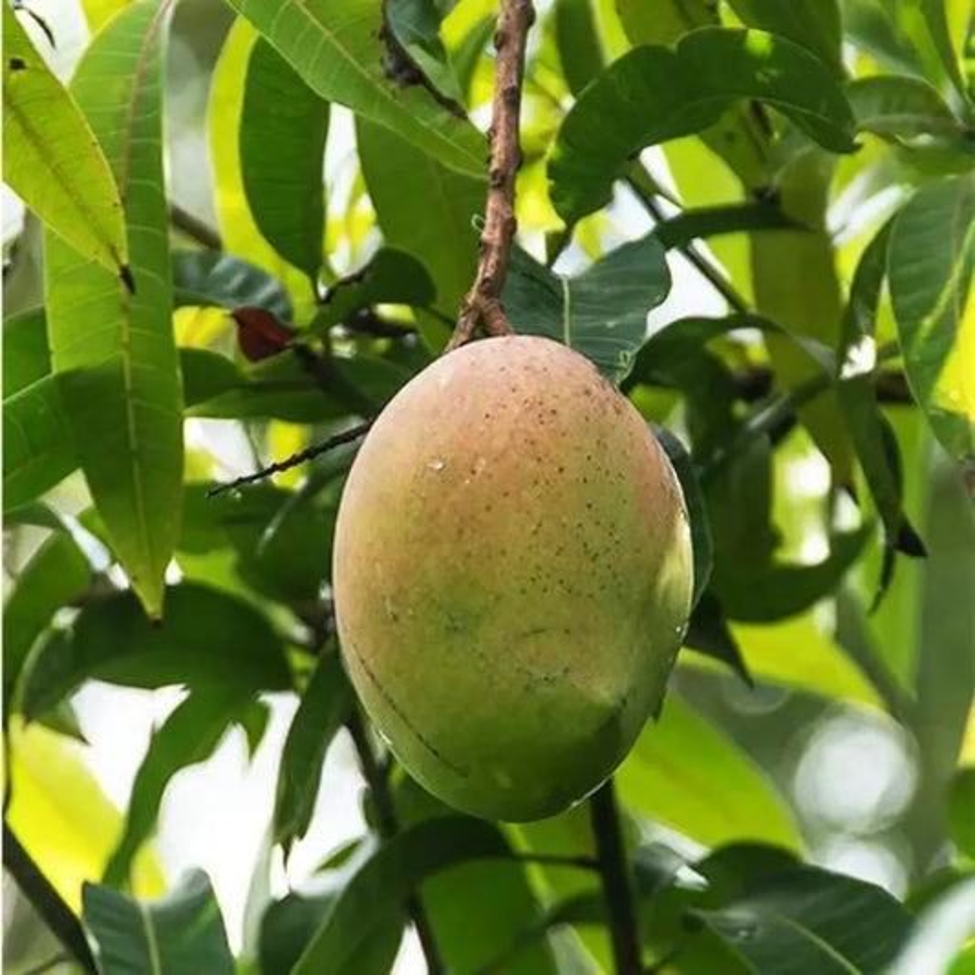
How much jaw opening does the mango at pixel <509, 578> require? 7.9 centimetres
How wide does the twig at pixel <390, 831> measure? 0.5 centimetres
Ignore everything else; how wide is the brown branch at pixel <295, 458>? 0.3 centimetres
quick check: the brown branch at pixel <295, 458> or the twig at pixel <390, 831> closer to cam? the brown branch
